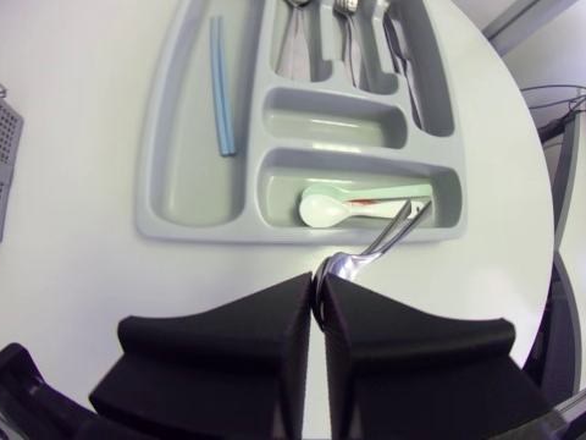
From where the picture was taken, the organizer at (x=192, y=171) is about 22 cm away.
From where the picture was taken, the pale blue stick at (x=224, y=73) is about 24 cm away.
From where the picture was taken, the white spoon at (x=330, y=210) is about 23 cm away.
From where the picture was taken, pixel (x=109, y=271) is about 20 cm away.
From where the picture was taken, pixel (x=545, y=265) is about 29 cm away.
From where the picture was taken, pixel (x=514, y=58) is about 54 cm away.
